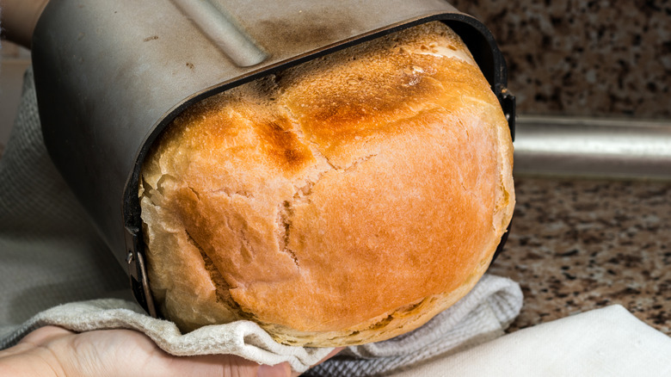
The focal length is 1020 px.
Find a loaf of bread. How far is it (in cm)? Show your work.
Position in the image: (333, 194)
Edge pixels: (150, 264), (506, 127)
Apparent span = √((506 − 150)² + (264 − 127)²) = 381 px
Physical span ≈ 18.0 cm
Depth = focal length × physical span / apparent span = 1020 × 18.0 / 381 = 48.2 cm
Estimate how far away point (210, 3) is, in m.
0.512
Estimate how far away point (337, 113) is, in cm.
48.1
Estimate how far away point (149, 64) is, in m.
0.485
